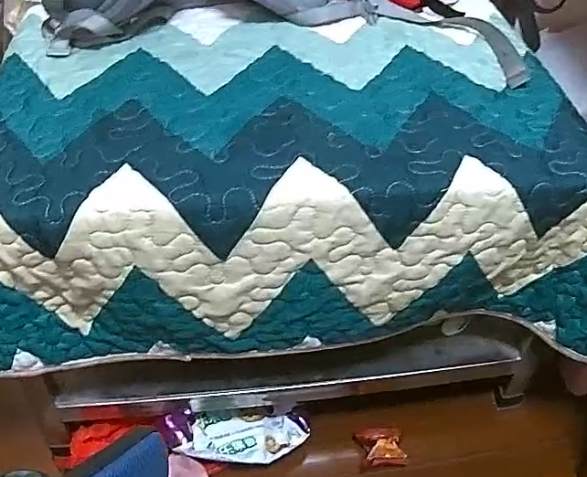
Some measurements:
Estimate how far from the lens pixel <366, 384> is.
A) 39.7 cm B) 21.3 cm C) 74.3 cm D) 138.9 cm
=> C
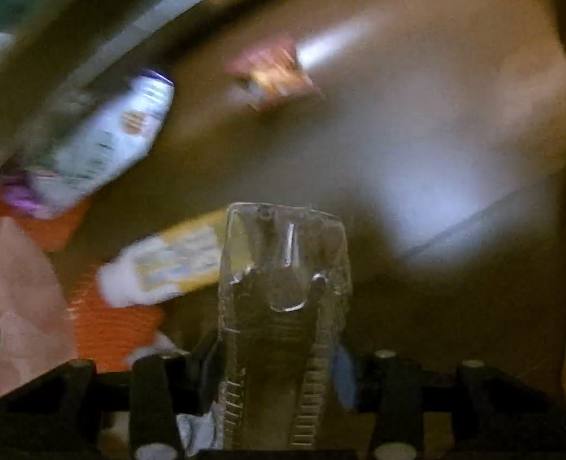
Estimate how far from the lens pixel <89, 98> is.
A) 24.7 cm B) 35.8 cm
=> A
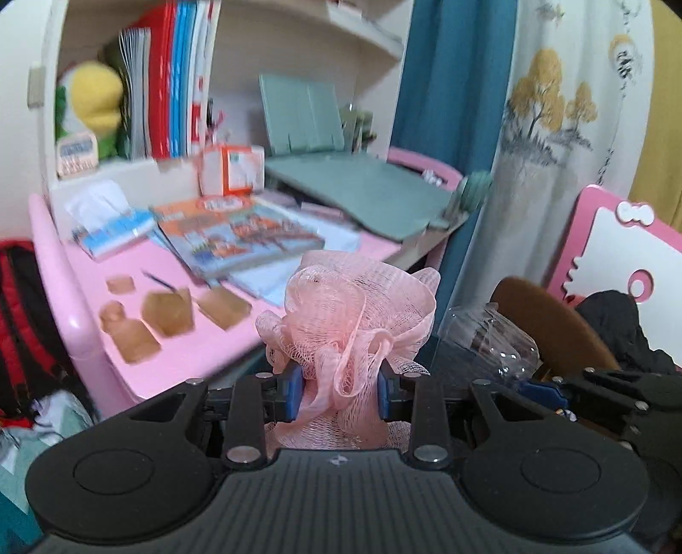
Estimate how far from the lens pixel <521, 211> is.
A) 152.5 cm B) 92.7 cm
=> B
